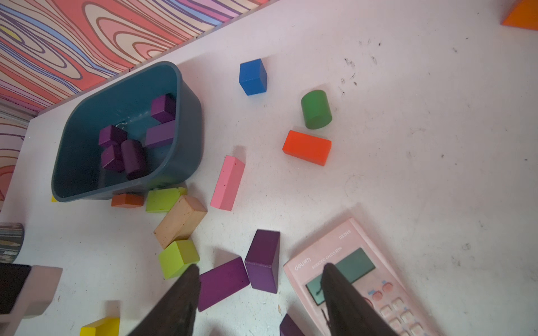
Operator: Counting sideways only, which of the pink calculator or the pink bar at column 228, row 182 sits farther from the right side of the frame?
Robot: the pink bar
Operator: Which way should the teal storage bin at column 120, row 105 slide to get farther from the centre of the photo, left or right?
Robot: left
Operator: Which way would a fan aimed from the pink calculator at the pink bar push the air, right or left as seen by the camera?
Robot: left
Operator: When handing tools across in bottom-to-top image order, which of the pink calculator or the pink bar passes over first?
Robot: the pink calculator
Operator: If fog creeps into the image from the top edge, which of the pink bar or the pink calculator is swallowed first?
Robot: the pink bar
